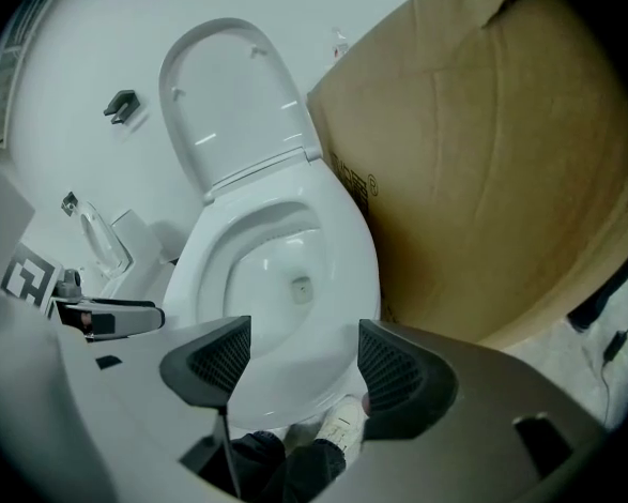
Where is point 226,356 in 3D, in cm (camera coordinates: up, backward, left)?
(-4.8, -6.0, 3.9)

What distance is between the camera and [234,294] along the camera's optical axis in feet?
1.21

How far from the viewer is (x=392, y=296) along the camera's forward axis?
10.09 inches

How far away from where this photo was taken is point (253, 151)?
1.301 ft

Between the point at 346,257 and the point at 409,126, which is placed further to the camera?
the point at 346,257

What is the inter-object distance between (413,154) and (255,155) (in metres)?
0.43

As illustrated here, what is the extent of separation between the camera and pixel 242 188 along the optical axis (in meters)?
0.41

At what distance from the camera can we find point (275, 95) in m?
0.32

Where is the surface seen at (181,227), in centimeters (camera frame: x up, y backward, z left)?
(14.7, -83.2, 84.1)

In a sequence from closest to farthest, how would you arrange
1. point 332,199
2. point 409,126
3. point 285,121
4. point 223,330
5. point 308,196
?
point 223,330 < point 409,126 < point 332,199 < point 308,196 < point 285,121

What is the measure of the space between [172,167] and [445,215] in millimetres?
1023

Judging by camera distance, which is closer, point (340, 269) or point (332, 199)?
point (340, 269)

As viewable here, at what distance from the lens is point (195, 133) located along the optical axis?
0.33 metres

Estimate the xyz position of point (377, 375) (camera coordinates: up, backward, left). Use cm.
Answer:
(-6.4, -7.1, -3.3)

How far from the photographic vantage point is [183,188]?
676 mm

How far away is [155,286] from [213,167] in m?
0.81

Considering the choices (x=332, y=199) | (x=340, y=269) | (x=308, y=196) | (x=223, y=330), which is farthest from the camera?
(x=308, y=196)

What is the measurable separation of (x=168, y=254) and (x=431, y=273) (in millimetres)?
1471

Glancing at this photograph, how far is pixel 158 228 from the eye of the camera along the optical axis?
804 millimetres

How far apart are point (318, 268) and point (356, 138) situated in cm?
33.4

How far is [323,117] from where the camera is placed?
0.33 meters

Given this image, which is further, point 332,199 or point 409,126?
point 332,199

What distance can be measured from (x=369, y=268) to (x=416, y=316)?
0.11 meters
